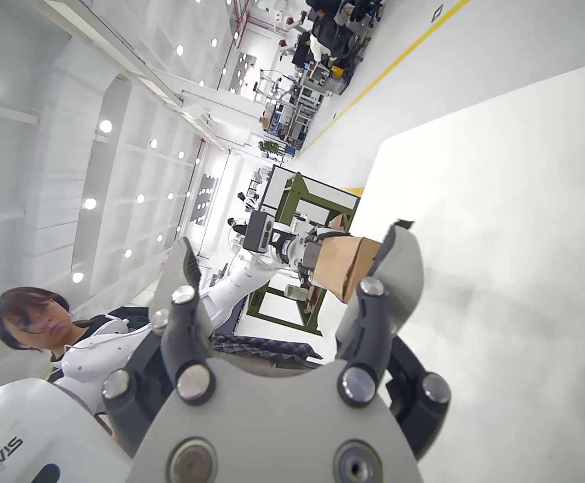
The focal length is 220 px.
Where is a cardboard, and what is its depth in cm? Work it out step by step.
Pixel: (346, 259)
Edges: (331, 291), (354, 237)
Size in pixels = sqrt((354 - 331)^2 + (291 - 237)^2) = 59 px
True size: about 7.3 cm
Depth = focal length * true size / size in pixels = 220 * 7.3 / 59 = 27.2 cm
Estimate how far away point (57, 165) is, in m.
2.990
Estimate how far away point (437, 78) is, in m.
1.228
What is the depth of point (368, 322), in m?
0.075
